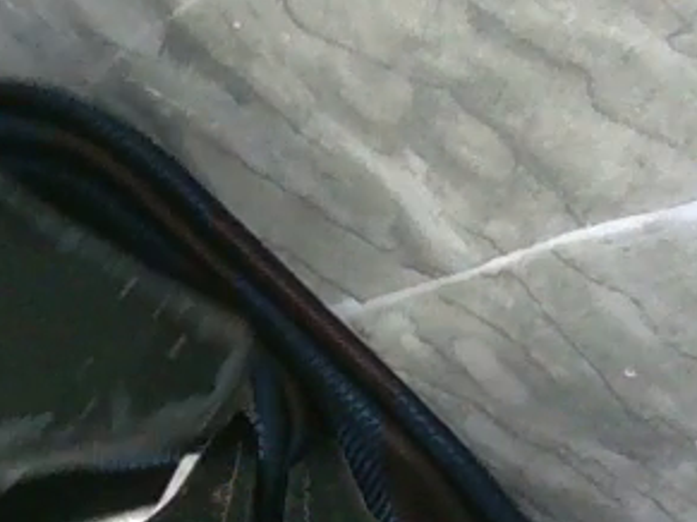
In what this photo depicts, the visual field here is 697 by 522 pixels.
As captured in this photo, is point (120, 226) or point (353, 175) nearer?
point (353, 175)

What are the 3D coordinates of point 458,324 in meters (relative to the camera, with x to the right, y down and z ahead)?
(0.012, 0.007, 0.117)

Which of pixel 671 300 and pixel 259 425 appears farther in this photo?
pixel 259 425

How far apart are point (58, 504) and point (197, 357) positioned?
4.5 cm

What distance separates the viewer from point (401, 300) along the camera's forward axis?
4.82 inches

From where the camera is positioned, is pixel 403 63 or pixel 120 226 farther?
pixel 120 226

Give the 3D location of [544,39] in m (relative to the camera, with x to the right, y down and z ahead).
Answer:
(0.016, -0.018, 0.087)

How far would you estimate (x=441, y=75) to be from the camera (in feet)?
0.316

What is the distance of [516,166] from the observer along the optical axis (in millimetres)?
97

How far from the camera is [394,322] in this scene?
0.126m

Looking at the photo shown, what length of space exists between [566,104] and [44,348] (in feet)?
0.199

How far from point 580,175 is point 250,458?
54 millimetres

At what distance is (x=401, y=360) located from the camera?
130 mm

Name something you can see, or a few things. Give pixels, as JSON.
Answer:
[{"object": "tie", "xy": [415, 484]}]

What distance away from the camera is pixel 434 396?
0.130m

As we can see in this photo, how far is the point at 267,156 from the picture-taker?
0.122 m

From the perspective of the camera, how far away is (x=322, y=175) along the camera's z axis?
11.7 cm

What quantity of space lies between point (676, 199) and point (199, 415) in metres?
0.058
